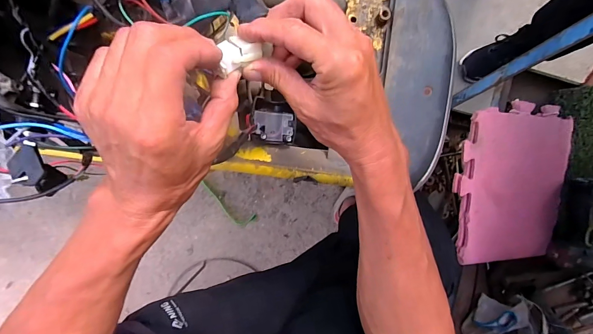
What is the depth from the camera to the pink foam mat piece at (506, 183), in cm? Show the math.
Opposite edges: (525, 101), (492, 262)
Physical size parallel to the image plane ≈ 31.0 cm
Size in pixels = sqrt((525 - 492)^2 + (262 - 101)^2) = 164 px
Focal length ≈ 310 px
Distance from the camera = focal length * physical size / size in pixels = 310 * 31.0 / 164 = 58.6 cm
